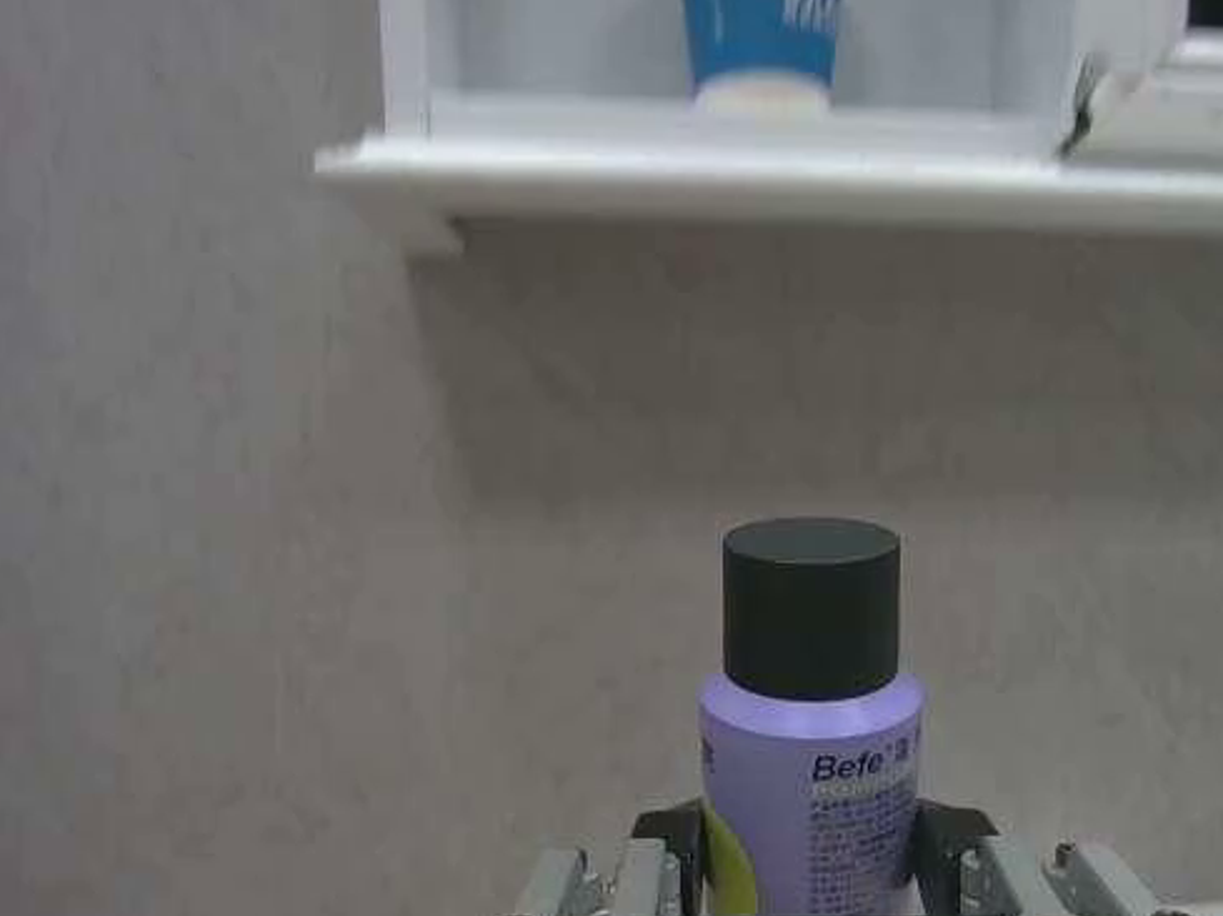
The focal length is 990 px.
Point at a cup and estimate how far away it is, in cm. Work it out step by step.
Position in the image: (764, 48)
Edge pixels: (689, 50), (834, 50)
Apparent span = 834 - 689 = 145 px
Physical span ≈ 6.2 cm
Distance = focal length × physical span / apparent span = 990 × 6.2 / 145 = 42.3 cm
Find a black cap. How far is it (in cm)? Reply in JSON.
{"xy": [809, 581], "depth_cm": 17.7}
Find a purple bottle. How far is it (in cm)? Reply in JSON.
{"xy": [814, 712], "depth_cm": 18.2}
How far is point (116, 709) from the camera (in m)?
0.51
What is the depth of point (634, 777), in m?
0.55
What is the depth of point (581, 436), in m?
0.51
